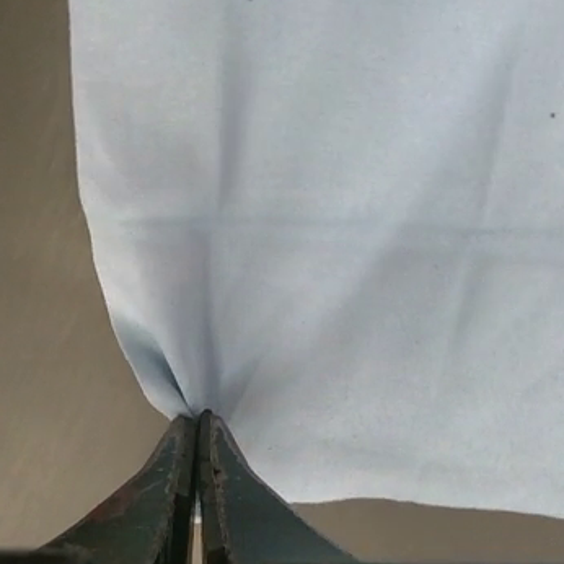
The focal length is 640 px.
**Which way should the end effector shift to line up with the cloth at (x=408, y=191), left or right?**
right

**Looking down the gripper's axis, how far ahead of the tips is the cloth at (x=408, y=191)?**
about 2.8 centimetres

